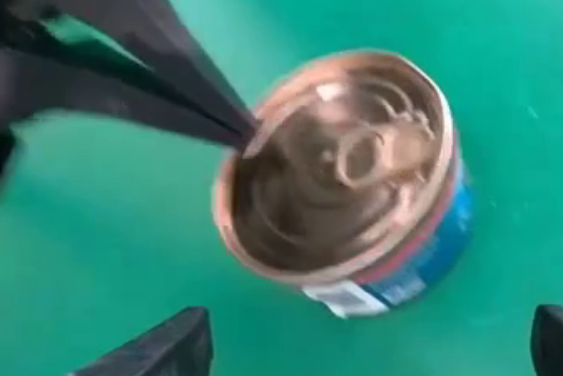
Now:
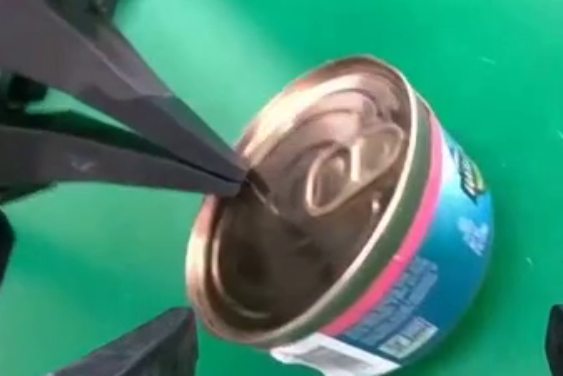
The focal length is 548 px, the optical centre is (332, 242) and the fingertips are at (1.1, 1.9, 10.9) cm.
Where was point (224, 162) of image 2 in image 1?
[243, 122]
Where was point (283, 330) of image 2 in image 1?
[313, 274]
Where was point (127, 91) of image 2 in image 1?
[166, 44]
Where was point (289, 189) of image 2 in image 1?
[307, 154]
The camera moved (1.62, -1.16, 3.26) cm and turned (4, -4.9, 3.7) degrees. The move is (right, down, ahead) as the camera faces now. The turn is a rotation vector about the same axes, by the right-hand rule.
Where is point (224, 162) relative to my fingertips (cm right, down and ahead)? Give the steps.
Same point in image 1: (243, 122)
Lens distortion: small
Corrected for the turn = (243, 122) rotated by (-4, 4.9, -3.7) degrees = (285, 167)
Parallax in x = 285 - 224 = 61 px
Pixels from centre = 285 - 332 = -47 px
Depth = (focal length * move right - pixels from centre * move ahead) / parallax = (548 * 1.62 - (-47) * 3.26) / 61 = (887.76 - (-153.22)) / 61 = 1040.98 / 61 = 17.1 cm
Right of the camera = (x - centre x) * depth / focal length = (224 - 332) * 17.1 / 548 = -3.4 cm
Down from the camera = (y - centre y) * depth / focal length = (162 - 242) * 17.1 / 548 = -2.5 cm
Offset = (right, down, depth) - fingertips = (-3.4, -2.5, 17.1) - (1.1, 1.9, 10.9) = (-4.5, -4.4, 6.2) cm
Is that point where the fingertips would close? no
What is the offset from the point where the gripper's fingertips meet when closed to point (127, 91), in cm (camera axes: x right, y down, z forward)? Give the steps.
Same point in image 1: (166, 44)
Lens distortion: small
Corrected for the turn = (166, 44) rotated by (-4, 4.9, -3.7) degrees = (208, 99)
Parallax in x = 208 - 127 = 81 px
Pixels from centre = 208 - 332 = -124 px
Depth = (focal length * move right - pixels from centre * move ahead) / parallax = (548 * 1.62 - (-124) * 3.26) / 81 = (887.76 - (-404.24)) / 81 = 1292 / 81 = 16.0 cm
Right of the camera = (x - centre x) * depth / focal length = (127 - 332) * 16.0 / 548 = -6.0 cm
Down from the camera = (y - centre y) * depth / focal length = (91 - 242) * 16.0 / 548 = -4.4 cm
Offset = (right, down, depth) - fingertips = (-6.0, -4.4, 16.0) - (1.1, 1.9, 10.9) = (-7.1, -6.3, 5.1) cm
Is that point where the fingertips would close? no
